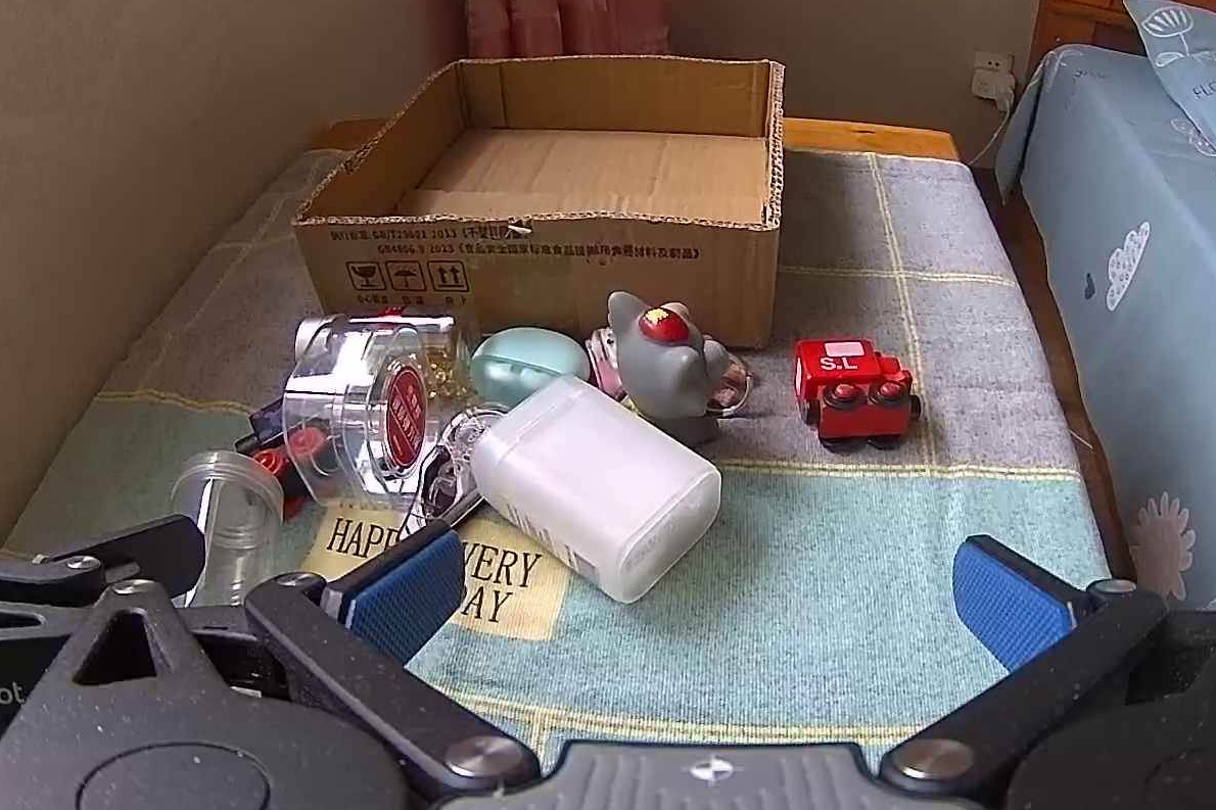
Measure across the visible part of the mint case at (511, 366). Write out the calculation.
Physical size ≈ 5.7 cm
Endpoints: (471, 380), (580, 344)
Size in pixels = sqrt((580 - 471)^2 + (380 - 344)^2) = 115 px
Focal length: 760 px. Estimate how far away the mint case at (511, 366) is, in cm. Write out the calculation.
Depth = focal length * physical size / size in pixels = 760 * 5.7 / 115 = 37.7 cm
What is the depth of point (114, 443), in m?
0.333
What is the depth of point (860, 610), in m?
0.285
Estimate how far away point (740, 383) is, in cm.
37.4
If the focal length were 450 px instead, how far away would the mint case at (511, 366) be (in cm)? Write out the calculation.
Depth = focal length * physical size / size in pixels = 450 * 5.7 / 115 = 22.3 cm
